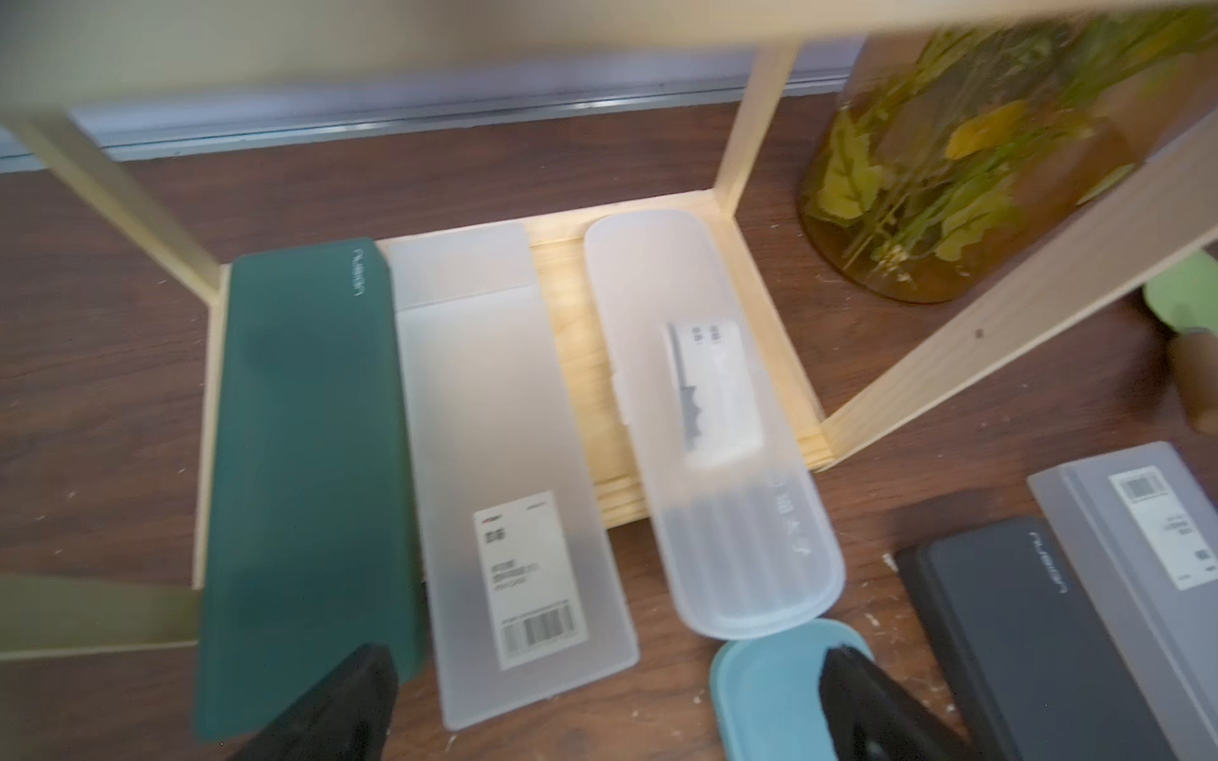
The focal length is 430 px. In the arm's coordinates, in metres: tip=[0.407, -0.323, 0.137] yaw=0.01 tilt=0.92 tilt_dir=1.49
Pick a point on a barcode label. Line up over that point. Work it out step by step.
Barcode label: pixel (539, 624)
Where the gripper would land: (587, 636)
Offset right in the image: about -0.018 m
Offset up in the image: about 0.003 m
Image right, in the arm's axes = (cos(yaw), sin(yaw)) = (cos(0.01), sin(0.01)) = (1.000, 0.010)
Image up, in the arm's axes = (-sin(yaw), cos(yaw)) = (-0.010, 1.000)
Move = offset right * image right + offset up * image up = -0.018 * (1.000, 0.010) + 0.003 * (-0.010, 1.000) = (-0.018, 0.003) m
New position = tip + move = (0.407, -0.323) + (-0.018, 0.003) = (0.389, -0.320) m
Distance to move = sqrt((-0.018)^2 + 0.003^2) = 0.018 m
Lined up before the move (within 0.02 m)? 0.018 < 0.02, so yes
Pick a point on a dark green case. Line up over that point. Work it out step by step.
Dark green case: pixel (314, 582)
Where the gripper would land: (587, 636)
Offset right in the image: about -0.102 m
Offset up in the image: about 0.017 m
Image right, in the arm's axes = (cos(yaw), sin(yaw)) = (cos(0.01), sin(0.01)) = (1.000, 0.010)
Image up, in the arm's axes = (-sin(yaw), cos(yaw)) = (-0.010, 1.000)
Move = offset right * image right + offset up * image up = -0.102 * (1.000, 0.010) + 0.017 * (-0.010, 1.000) = (-0.102, 0.016) m
New position = tip + move = (0.407, -0.323) + (-0.102, 0.016) = (0.305, -0.307) m
Distance to move = sqrt((-0.102)^2 + 0.016^2) = 0.103 m
Lined up before the move (within 0.02 m)? 0.103 >= 0.02, so no
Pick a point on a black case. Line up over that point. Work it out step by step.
Black case: pixel (1050, 701)
Where the gripper would land: (587, 636)
Offset right in the image: about 0.210 m
Offset up in the image: about -0.026 m
Image right, in the arm's axes = (cos(yaw), sin(yaw)) = (cos(0.01), sin(0.01)) = (1.000, 0.010)
Image up, in the arm's axes = (-sin(yaw), cos(yaw)) = (-0.010, 1.000)
Move = offset right * image right + offset up * image up = 0.210 * (1.000, 0.010) + (-0.026) * (-0.010, 1.000) = (0.210, -0.024) m
New position = tip + move = (0.407, -0.323) + (0.210, -0.024) = (0.617, -0.347) m
Distance to move = sqrt(0.210^2 + (-0.024)^2) = 0.211 m
Lined up before the move (within 0.02 m)? 0.211 >= 0.02, so no
